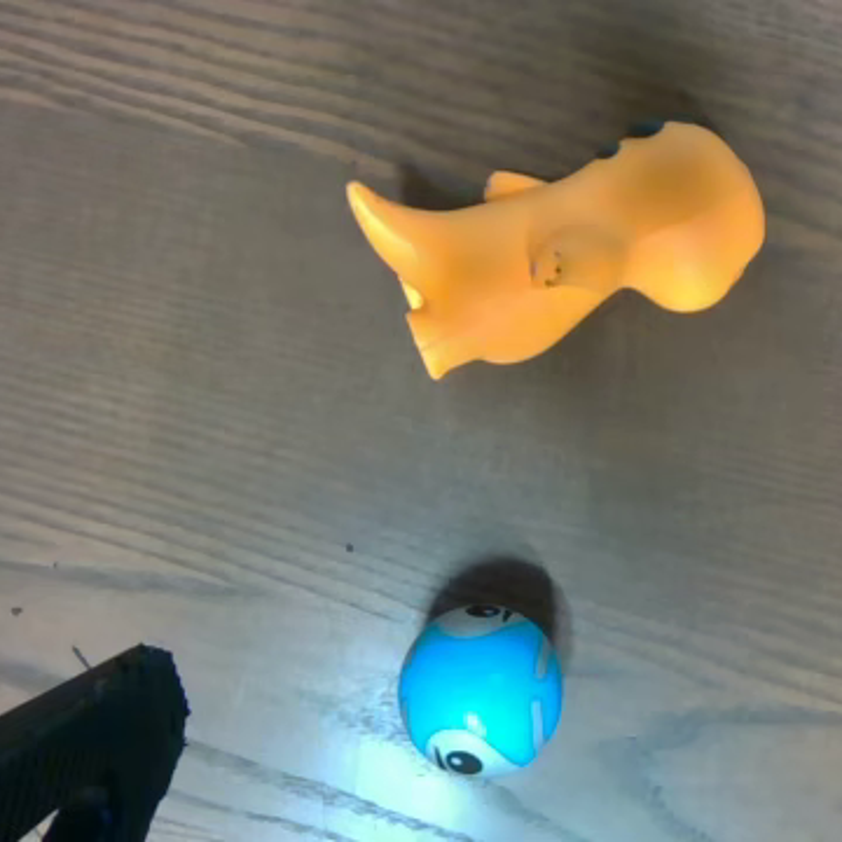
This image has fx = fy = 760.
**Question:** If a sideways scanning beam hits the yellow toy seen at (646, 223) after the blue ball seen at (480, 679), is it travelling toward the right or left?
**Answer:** right

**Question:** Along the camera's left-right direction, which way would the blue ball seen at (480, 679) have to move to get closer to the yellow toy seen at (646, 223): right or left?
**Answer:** right

